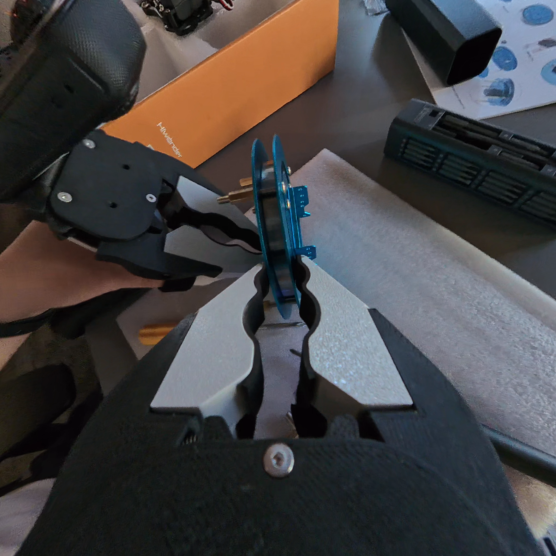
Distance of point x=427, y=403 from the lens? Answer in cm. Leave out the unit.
6.3
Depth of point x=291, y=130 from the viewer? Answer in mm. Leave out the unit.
305
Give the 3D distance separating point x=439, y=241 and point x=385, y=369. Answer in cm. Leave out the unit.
19.3
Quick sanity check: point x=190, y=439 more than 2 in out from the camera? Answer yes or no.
yes
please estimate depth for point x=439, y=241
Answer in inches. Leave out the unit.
8.6
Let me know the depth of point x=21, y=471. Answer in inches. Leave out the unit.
32.9
